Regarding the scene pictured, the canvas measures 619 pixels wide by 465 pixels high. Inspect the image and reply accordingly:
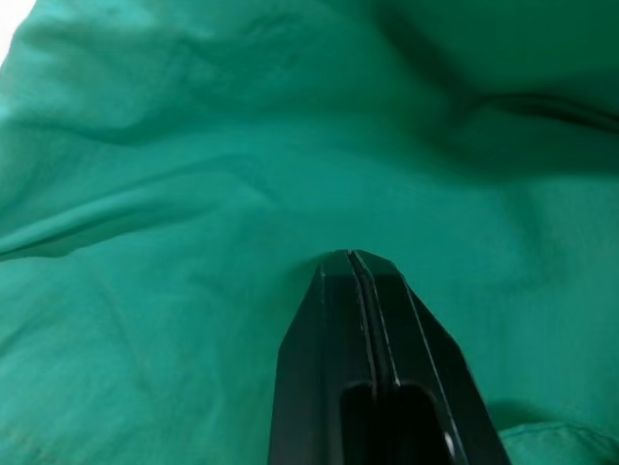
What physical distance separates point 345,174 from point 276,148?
21mm

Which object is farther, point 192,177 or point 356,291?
point 192,177

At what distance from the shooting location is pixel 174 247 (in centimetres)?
9.9

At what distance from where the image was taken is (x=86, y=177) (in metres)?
0.101

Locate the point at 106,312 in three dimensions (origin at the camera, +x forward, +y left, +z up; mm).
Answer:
(93, 49, -19)

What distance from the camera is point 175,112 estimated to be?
0.103 m

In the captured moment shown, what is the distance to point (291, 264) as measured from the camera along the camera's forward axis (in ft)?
0.326

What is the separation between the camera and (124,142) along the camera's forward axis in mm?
104

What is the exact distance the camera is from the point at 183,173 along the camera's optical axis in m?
0.105

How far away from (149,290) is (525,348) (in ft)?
0.305

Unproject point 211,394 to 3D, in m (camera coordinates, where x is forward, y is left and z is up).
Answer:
(0.087, 0.022, -0.037)

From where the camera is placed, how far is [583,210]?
0.326 ft

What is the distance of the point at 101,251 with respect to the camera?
0.321ft

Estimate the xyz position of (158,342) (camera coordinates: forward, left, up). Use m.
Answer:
(0.091, 0.036, -0.026)

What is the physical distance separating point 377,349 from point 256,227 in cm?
5.2

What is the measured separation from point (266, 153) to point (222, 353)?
0.179 ft

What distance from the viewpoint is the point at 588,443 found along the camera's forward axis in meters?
0.082

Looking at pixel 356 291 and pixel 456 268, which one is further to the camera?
pixel 456 268

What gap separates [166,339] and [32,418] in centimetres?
3.1

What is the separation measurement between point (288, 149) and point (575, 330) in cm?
8.7

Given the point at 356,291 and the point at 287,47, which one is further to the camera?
the point at 287,47
